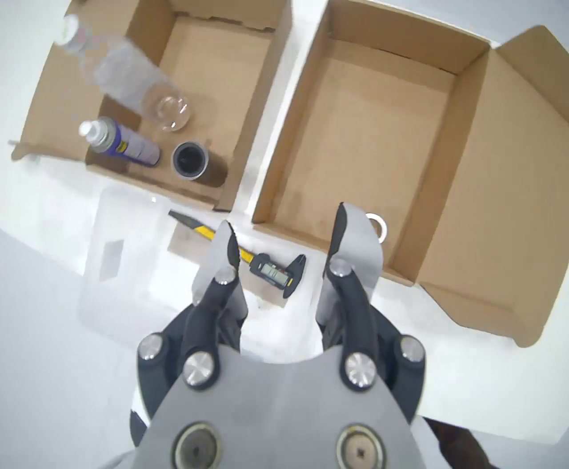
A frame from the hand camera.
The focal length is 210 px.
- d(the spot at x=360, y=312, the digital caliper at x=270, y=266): 25.2 cm
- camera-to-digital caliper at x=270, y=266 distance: 31.6 cm
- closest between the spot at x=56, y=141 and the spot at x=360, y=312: The spot at x=360, y=312
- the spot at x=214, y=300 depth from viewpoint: 7.8 cm
